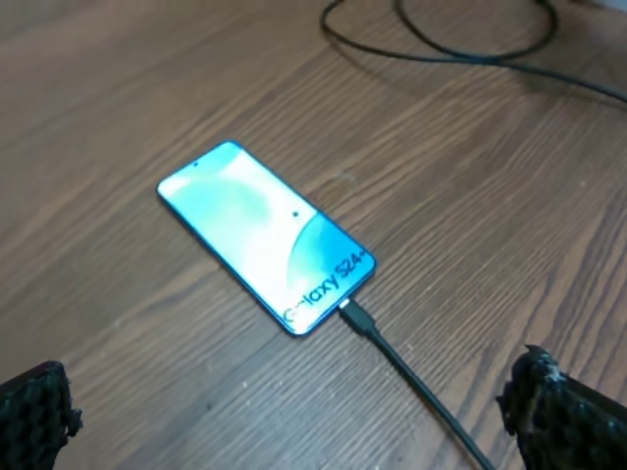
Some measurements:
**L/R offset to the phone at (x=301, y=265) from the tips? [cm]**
That's 1.5 cm to the right.

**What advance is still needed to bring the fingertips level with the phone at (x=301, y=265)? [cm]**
About 16.4 cm.

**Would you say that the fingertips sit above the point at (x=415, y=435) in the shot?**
Yes.

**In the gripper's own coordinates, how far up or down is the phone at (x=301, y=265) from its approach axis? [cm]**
Move 6.4 cm down.

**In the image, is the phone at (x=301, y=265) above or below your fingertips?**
In the image, the phone at (x=301, y=265) is above the fingertips.

